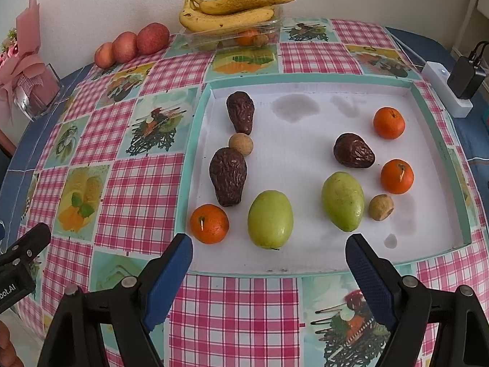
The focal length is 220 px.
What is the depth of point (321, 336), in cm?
15.6
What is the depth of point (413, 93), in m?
0.253
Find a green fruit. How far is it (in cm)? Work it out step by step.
Pixel: (271, 219)
Edges: (267, 248), (273, 190)
Apparent span = √((273 − 267)² + (248 − 190)²) = 58 px
Physical span ≈ 5.0 cm
Distance = focal length × physical span ÷ apparent span = 220 × 5.0 ÷ 58 = 19.0 cm
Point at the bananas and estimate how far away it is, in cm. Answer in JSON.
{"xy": [228, 9], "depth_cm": 32.0}
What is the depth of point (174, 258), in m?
0.088
